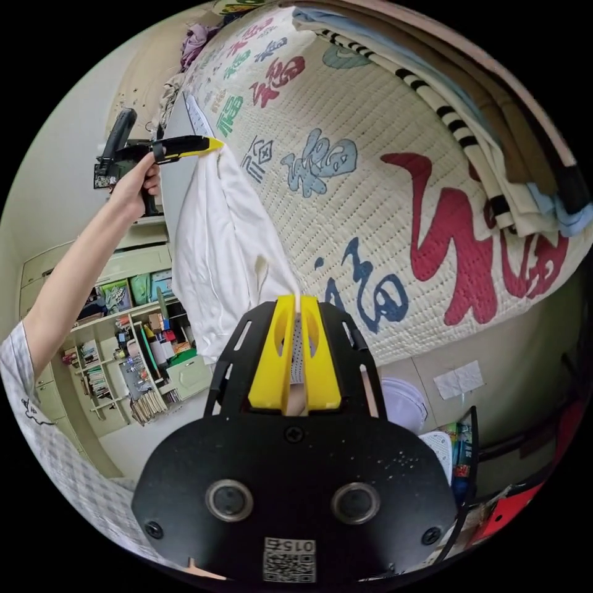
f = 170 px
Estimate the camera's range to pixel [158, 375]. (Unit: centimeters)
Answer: 153.0cm
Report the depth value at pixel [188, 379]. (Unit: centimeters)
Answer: 170.1cm
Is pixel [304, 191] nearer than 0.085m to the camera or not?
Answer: No
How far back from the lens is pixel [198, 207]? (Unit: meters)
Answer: 0.302m
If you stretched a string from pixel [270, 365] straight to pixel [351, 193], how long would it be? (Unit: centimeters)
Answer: 15.9cm
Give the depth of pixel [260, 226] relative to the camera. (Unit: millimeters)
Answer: 223mm
